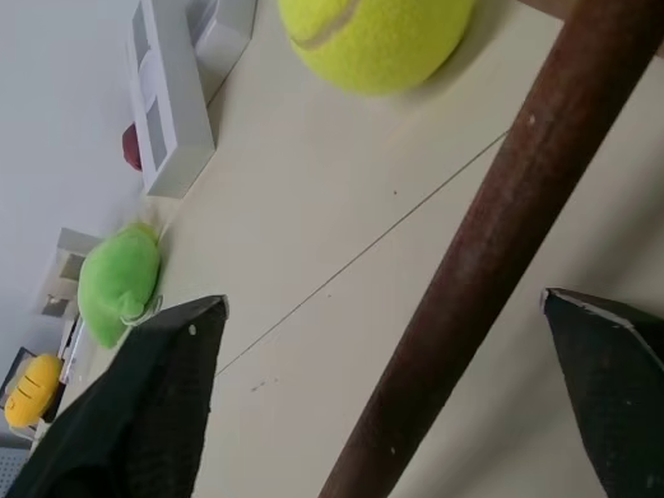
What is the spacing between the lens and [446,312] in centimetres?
8.4

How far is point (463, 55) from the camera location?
185 mm

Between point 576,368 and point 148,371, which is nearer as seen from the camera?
point 148,371

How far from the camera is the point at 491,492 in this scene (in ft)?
0.364

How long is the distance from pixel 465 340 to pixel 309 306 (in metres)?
0.139

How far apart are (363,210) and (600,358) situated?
135mm

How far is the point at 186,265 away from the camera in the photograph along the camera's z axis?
1.283 ft

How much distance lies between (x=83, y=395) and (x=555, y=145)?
0.075 m

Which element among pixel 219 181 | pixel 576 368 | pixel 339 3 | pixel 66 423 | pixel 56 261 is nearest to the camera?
pixel 66 423

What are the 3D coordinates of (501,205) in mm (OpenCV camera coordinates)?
(27, -7, 79)

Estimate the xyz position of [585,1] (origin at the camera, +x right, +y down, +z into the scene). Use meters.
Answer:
(0.038, -0.038, 0.076)

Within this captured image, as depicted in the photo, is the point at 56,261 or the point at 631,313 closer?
the point at 631,313

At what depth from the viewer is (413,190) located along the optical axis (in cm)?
18.4

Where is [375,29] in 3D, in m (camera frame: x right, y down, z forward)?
(0.014, -0.069, 0.159)

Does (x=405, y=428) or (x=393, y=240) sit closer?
(x=405, y=428)

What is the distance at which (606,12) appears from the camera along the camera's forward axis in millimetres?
74

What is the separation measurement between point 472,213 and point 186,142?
14.06 inches

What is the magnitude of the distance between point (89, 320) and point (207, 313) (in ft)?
1.258

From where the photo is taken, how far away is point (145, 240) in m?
0.426

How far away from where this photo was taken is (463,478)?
119 mm

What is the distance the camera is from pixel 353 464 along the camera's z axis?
0.314 feet

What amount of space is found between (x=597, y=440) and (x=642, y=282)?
0.038 m

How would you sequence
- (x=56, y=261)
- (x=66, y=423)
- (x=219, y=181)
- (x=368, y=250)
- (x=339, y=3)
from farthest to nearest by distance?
(x=56, y=261), (x=219, y=181), (x=368, y=250), (x=339, y=3), (x=66, y=423)
